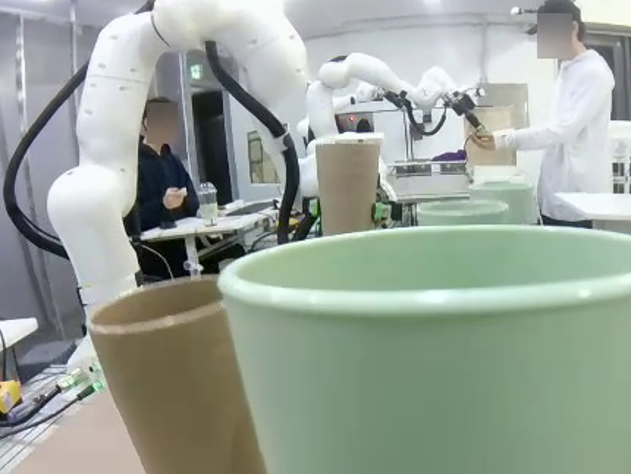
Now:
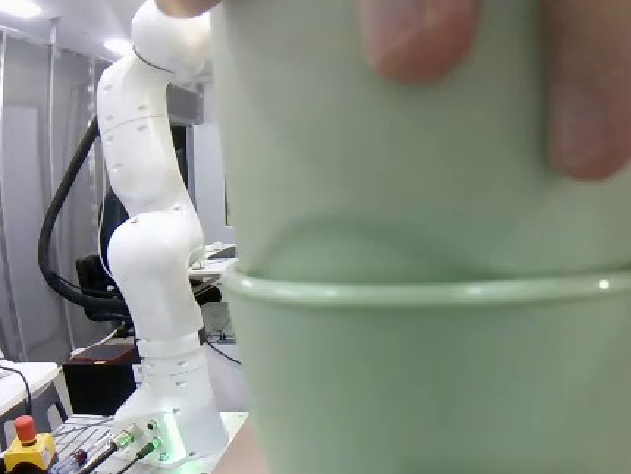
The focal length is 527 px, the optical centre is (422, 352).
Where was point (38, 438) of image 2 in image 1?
[3, 384]
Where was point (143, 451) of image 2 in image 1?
[83, 392]
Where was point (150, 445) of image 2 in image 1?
[91, 387]
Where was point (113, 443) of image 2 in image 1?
[57, 386]
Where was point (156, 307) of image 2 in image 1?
[91, 255]
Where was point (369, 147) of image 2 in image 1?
out of view
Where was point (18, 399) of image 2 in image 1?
out of view
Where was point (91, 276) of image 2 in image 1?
hidden
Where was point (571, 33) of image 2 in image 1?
out of view
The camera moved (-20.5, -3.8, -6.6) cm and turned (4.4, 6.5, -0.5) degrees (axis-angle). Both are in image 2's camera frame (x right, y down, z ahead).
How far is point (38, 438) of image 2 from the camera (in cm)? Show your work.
Same point in image 1: (3, 384)
Lens distortion: too large to triangulate
Depth ≈ 73.3 cm
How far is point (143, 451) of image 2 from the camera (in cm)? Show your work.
Same point in image 1: (83, 392)
Lens distortion: too large to triangulate
Depth ≈ 73.1 cm
